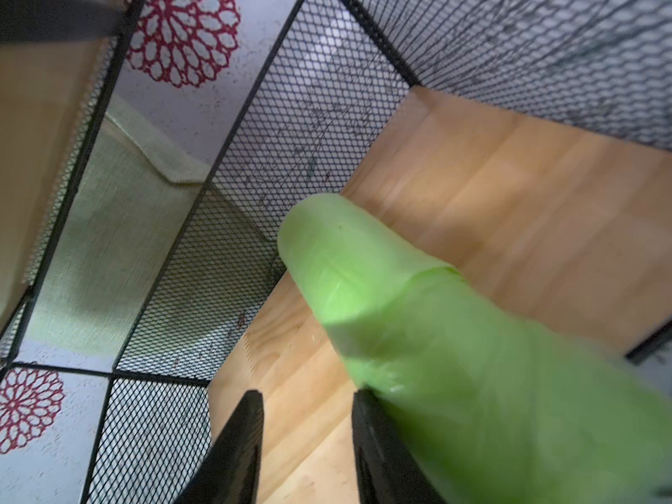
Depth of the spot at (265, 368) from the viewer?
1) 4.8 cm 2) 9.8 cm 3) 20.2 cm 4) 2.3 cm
3
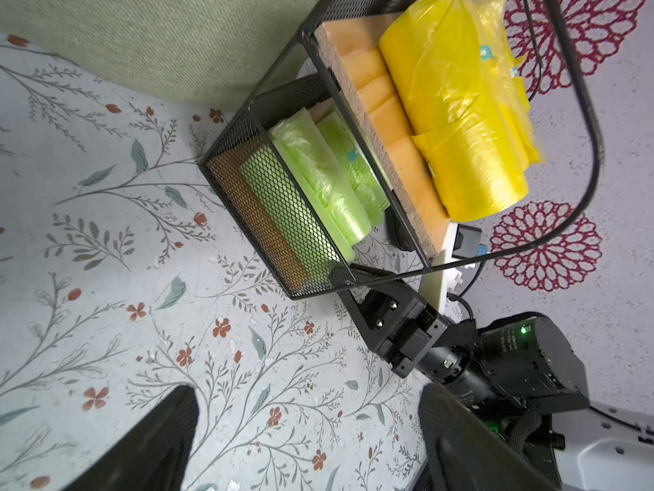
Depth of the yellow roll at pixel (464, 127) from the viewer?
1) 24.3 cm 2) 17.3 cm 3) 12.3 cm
2
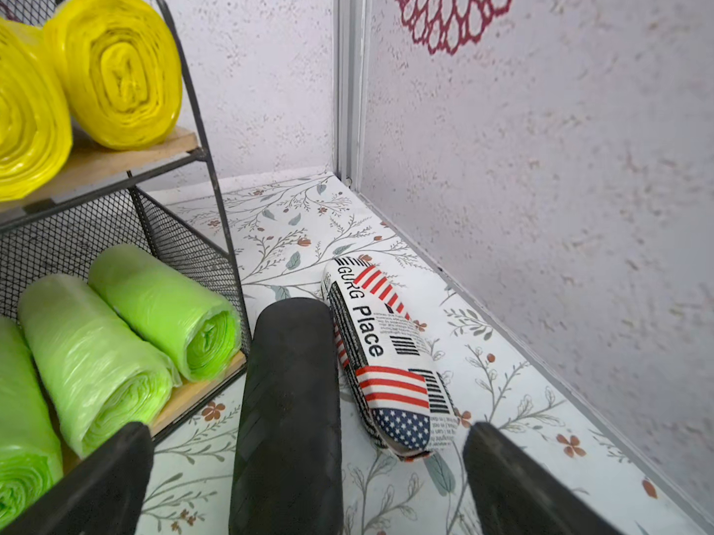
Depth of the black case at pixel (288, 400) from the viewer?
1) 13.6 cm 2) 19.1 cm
2
